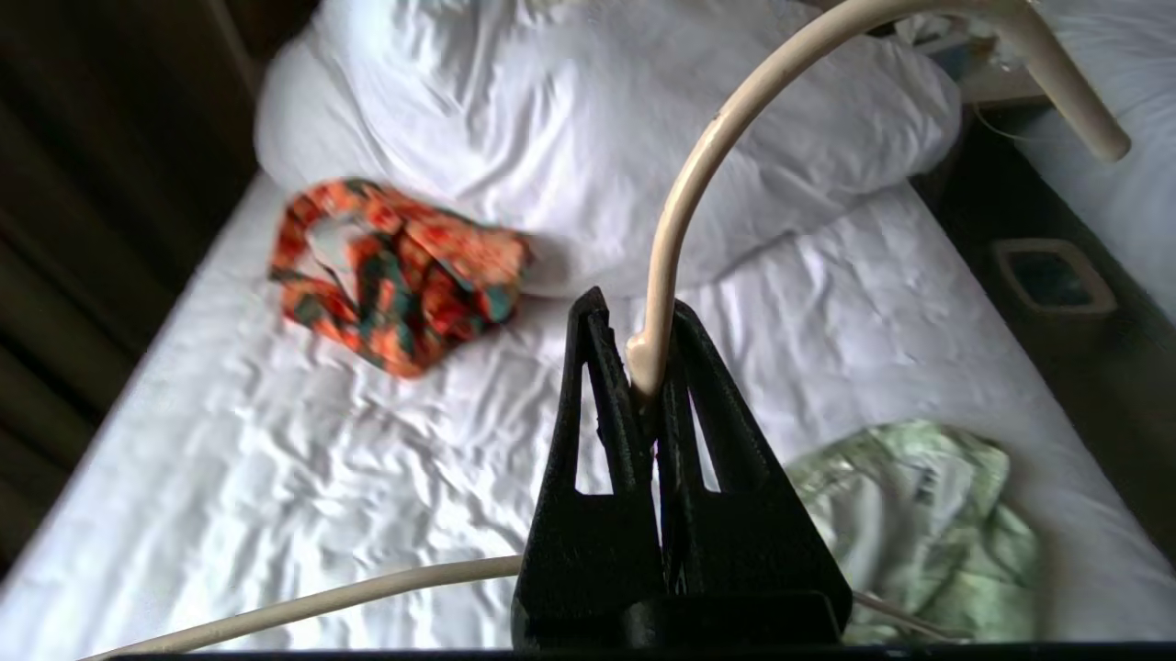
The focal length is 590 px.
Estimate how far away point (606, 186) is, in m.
0.753
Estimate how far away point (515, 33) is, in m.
0.757
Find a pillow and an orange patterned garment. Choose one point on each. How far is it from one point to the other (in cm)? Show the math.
Pillow: pixel (548, 145), depth: about 75.3 cm
Orange patterned garment: pixel (414, 292), depth: about 74.2 cm
Difference across the image: about 25.2 cm
Depth difference = 75.3 - 74.2 = 1.1 cm
Distance = sqrt(difference across the image^2 + depth difference^2) = sqrt(25.2^2 + 1.1^2) = 25.2 cm
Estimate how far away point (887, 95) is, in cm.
82.6
